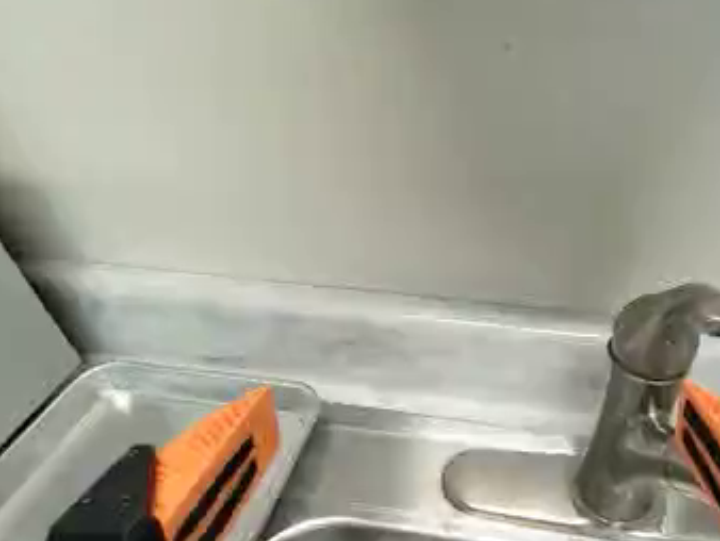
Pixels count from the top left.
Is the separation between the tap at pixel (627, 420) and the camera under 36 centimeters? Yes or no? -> yes
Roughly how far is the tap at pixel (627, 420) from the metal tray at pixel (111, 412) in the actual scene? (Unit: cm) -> about 45.4 centimeters
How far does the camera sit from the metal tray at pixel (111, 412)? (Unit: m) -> about 0.524 meters
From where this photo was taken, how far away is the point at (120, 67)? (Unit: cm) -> about 40.6 centimeters
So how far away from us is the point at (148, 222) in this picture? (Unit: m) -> about 0.495 meters
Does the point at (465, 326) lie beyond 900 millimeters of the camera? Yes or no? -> no
